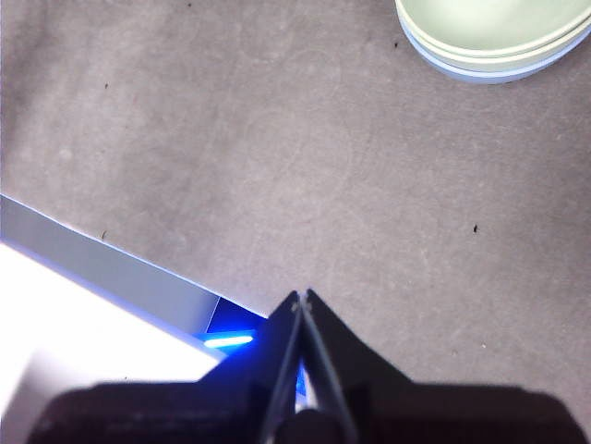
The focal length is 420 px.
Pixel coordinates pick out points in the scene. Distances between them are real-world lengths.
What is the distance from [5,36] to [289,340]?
599mm

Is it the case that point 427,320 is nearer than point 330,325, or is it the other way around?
point 330,325

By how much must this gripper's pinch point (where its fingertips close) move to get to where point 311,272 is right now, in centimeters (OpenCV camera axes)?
(0.8, 1.8, 22.1)

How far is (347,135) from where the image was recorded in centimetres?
35.8

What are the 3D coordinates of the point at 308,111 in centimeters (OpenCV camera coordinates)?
(0.5, -9.7, 37.2)

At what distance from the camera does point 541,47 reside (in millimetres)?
261

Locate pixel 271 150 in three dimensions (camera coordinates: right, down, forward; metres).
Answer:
(-0.028, -0.064, 0.378)

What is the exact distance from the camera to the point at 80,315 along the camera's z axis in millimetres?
418

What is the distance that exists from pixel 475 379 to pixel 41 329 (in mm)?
416

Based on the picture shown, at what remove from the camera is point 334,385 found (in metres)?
0.081

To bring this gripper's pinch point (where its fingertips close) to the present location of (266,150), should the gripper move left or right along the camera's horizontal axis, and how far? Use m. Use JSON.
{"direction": "left", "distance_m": 0.033}

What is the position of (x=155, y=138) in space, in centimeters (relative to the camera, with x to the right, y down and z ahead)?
(-14.8, -8.3, 41.9)

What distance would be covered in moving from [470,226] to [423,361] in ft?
0.359

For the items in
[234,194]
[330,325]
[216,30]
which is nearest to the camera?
[330,325]

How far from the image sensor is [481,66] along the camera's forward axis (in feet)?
0.913

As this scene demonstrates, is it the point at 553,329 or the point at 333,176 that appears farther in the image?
the point at 333,176

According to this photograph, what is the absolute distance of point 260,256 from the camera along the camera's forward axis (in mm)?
371

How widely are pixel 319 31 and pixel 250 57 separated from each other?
6.9 centimetres

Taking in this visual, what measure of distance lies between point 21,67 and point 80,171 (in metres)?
0.166

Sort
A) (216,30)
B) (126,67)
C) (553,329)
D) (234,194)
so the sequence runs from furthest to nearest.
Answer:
(126,67) → (216,30) → (234,194) → (553,329)

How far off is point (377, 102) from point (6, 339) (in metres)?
0.452

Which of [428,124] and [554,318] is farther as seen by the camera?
[428,124]

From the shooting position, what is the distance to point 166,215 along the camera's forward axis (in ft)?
1.330

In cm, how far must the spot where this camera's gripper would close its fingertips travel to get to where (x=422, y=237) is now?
21.9

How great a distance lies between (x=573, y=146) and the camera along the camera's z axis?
1.000 ft

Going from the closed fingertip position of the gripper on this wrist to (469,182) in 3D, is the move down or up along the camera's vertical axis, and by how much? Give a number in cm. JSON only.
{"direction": "up", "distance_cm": 5.5}

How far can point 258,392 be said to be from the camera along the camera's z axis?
0.066 metres
